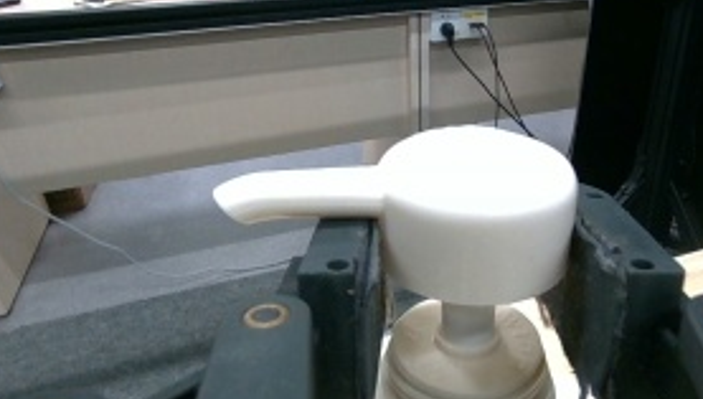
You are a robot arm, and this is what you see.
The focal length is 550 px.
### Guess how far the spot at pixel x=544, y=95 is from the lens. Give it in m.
Approximately 1.65 m.

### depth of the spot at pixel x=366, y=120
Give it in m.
Approximately 1.56 m.

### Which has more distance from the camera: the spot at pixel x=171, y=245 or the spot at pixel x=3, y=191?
The spot at pixel x=171, y=245.

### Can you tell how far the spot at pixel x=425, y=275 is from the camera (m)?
Approximately 0.09 m.

